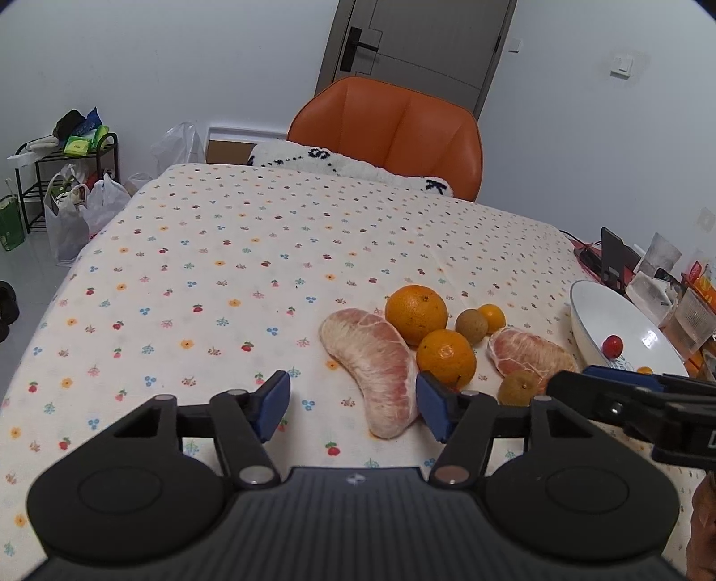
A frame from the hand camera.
1. What's the minimum gripper opening that fits around the pink peeled pomelo segment at [356, 338]?
36 millimeters
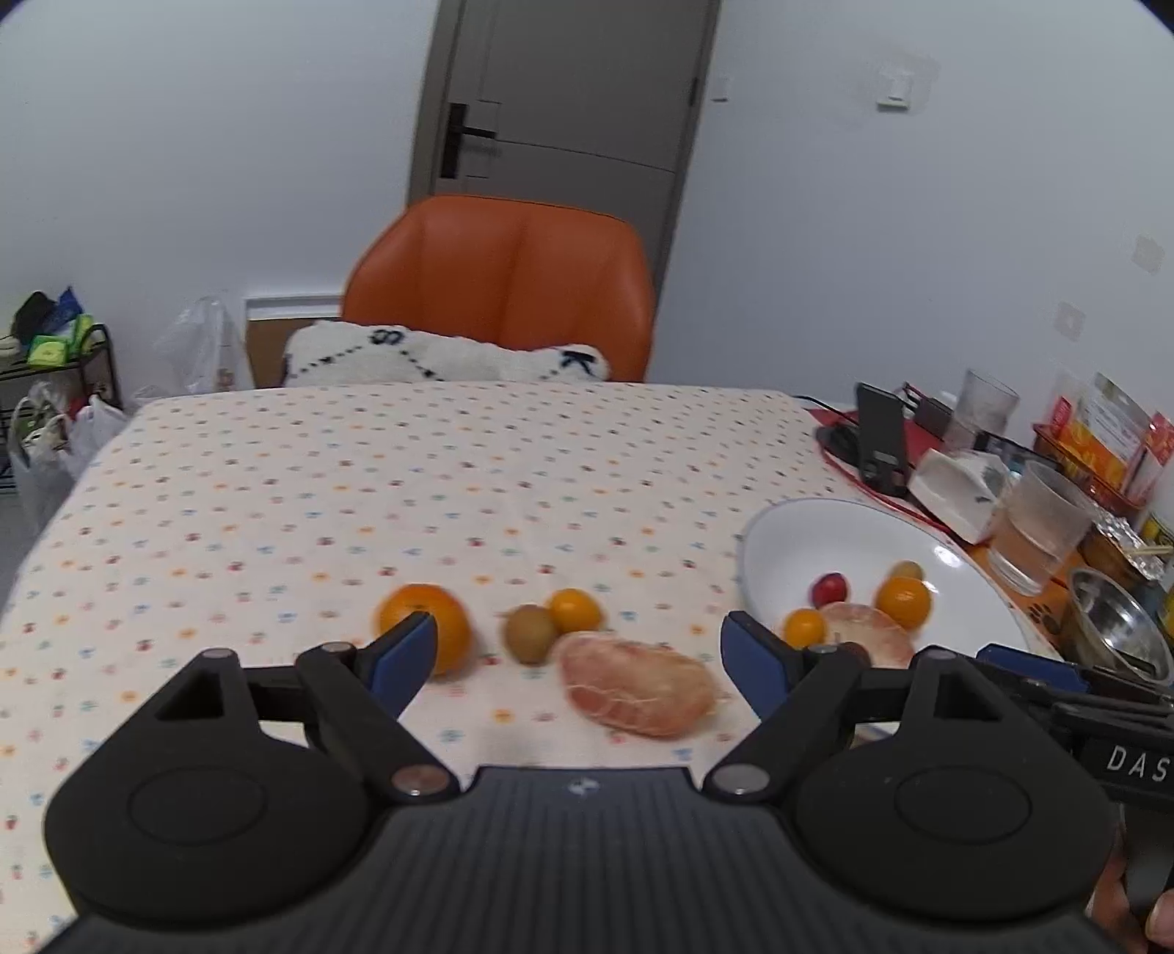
2. What's the minimum gripper opening that fits around the brown kiwi at [527, 634]?
24 millimeters
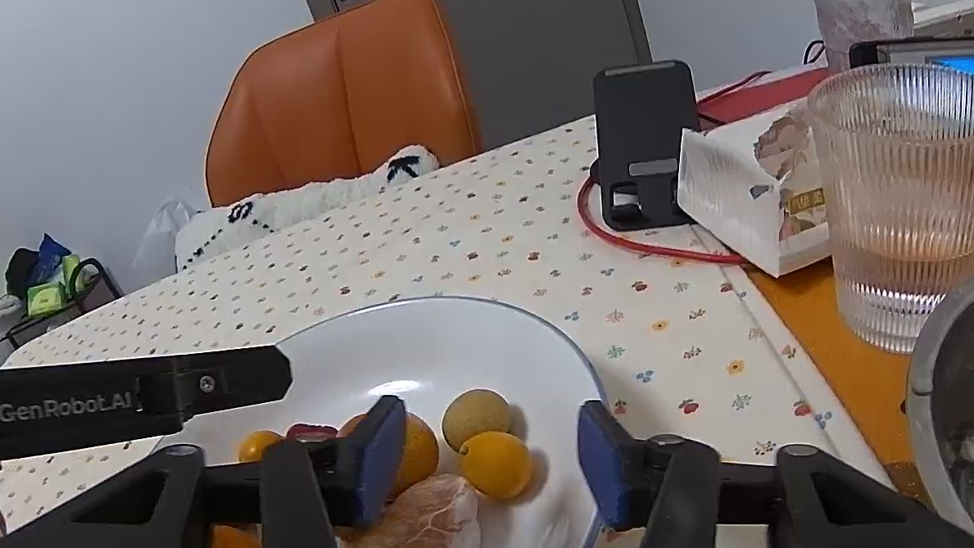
3. What's the minimum gripper opening that fits around the small orange at [496, 465]?
26 millimeters
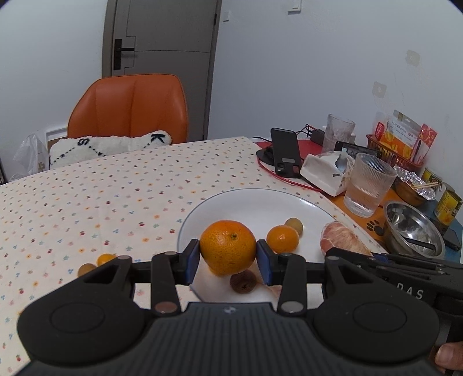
4. What's the minimum gripper opening that fits around the whole orange at [227, 243]?
38 millimeters
